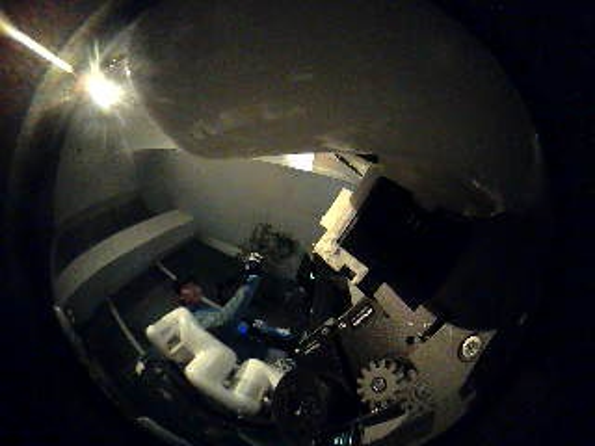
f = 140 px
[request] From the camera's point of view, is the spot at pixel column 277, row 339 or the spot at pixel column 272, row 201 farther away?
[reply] Farther: the spot at pixel column 272, row 201
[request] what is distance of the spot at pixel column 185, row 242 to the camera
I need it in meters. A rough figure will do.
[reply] Roughly 2.6 m.
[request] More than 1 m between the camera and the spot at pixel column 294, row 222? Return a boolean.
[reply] true
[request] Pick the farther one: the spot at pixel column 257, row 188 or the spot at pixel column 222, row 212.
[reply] The more distant is the spot at pixel column 222, row 212.
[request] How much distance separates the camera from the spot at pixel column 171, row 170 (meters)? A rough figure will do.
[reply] Looks like 2.4 m.
